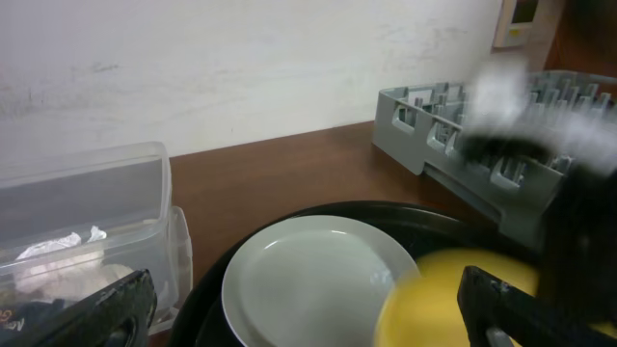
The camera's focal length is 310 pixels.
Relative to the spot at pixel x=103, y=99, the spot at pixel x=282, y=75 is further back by 10.3 centimeters.
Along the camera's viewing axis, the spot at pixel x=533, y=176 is 32.9 centimeters out.
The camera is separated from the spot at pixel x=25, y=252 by 35.7 centimeters.
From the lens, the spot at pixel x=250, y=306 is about 28.8 centimeters away.
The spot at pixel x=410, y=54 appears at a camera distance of 71.3 centimeters.
